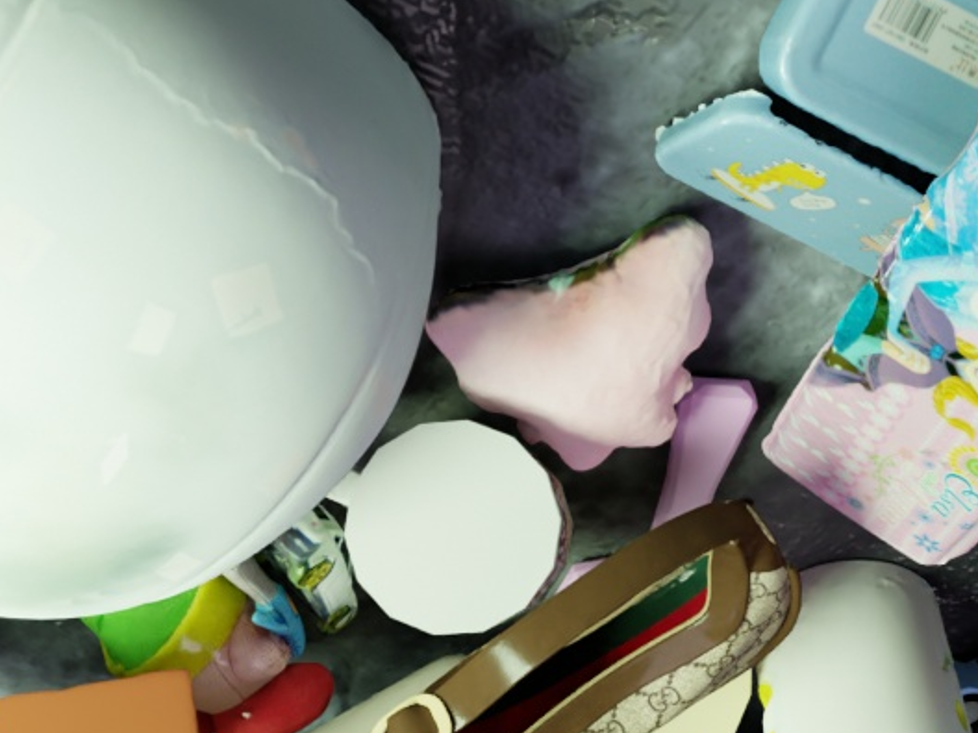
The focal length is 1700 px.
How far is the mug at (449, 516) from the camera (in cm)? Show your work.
Edge pixels: (344, 528), (569, 528)
True size: about 8.4 cm
Size in the image = 569 - 344 = 225 px
Distance from the camera = focal length * true size / size in the image = 1700 * 8.4 / 225 = 63.5 cm
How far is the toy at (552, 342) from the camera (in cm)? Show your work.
Edge pixels: (434, 344), (710, 236)
True size: about 10.6 cm
Size in the image = sqrt((710 - 434)^2 + (344 - 236)^2) = 296 px
Distance from the camera = focal length * true size / size in the image = 1700 * 10.6 / 296 = 60.9 cm
